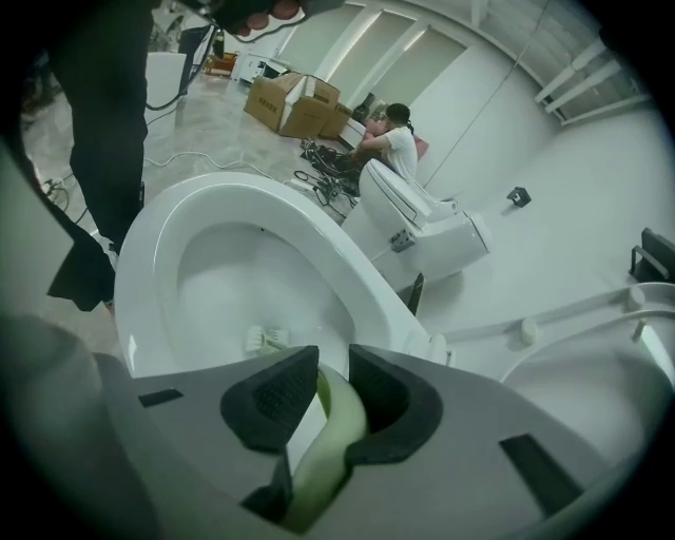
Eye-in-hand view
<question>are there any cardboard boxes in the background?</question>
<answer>yes, there are brown cardboard boxes on the floor near the back.</answer>
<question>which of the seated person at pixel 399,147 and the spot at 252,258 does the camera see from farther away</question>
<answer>seated person at pixel 399,147</answer>
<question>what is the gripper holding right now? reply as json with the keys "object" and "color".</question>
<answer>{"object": "brush handle", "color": "light green"}</answer>
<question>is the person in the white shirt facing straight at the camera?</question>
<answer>no, they're turned away from the camera.</answer>
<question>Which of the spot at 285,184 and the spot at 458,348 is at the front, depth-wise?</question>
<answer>spot at 458,348</answer>
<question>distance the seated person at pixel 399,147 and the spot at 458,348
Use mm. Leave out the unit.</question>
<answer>1420</answer>
